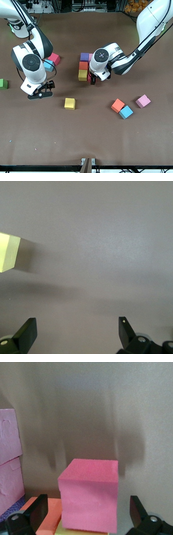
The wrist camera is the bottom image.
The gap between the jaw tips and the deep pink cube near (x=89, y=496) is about 3.4 cm.
